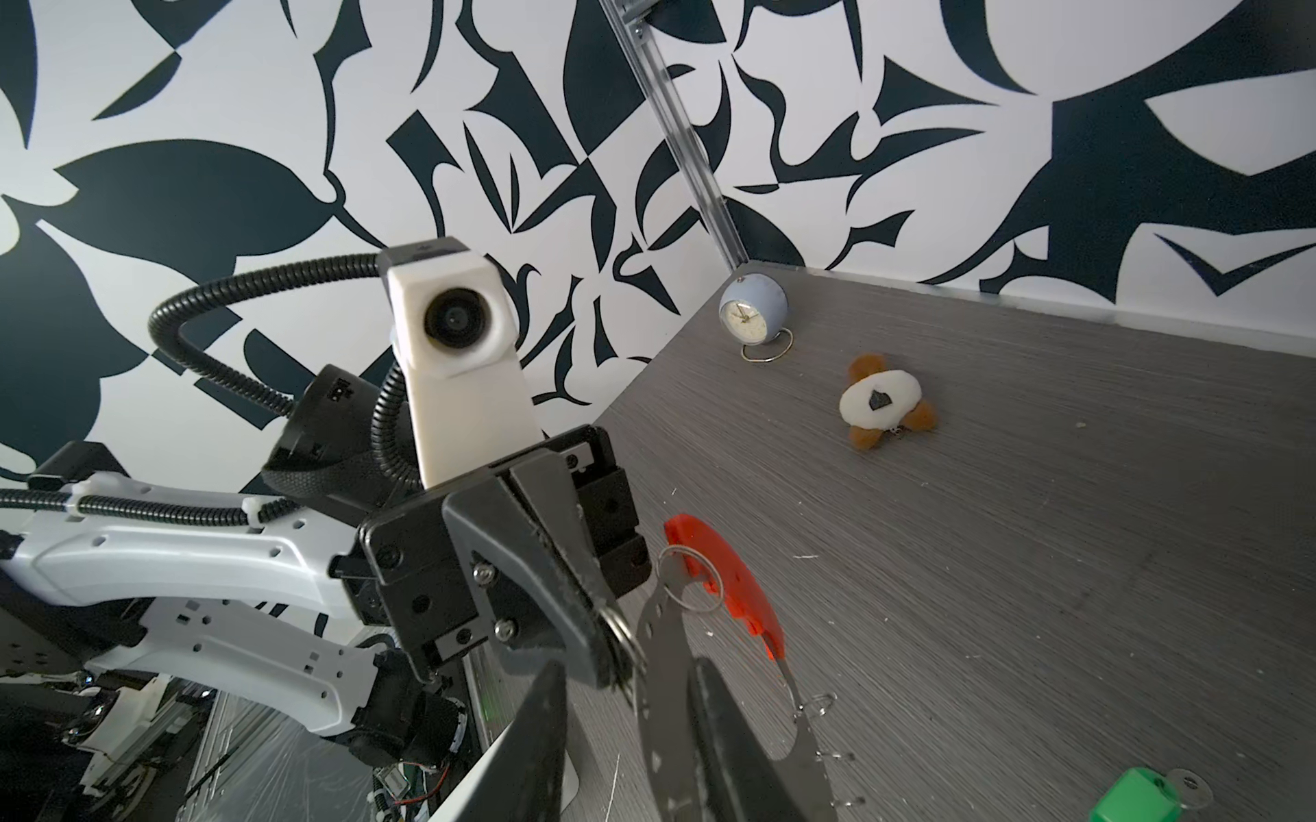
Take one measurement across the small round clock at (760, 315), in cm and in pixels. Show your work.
Physical size: about 8.2 cm
Edge pixels: (730, 331), (786, 303)
Size in the image = sqrt((786 - 730)^2 + (331 - 303)^2) = 63 px
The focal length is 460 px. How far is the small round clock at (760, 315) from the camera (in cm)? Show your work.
Depth = focal length * physical size / size in the image = 460 * 8.2 / 63 = 59.9 cm
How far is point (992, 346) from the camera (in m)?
0.470
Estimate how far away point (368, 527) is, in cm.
15.3
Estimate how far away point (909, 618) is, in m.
0.367
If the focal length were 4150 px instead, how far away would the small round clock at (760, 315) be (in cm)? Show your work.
Depth = focal length * physical size / size in the image = 4150 * 8.2 / 63 = 540.2 cm
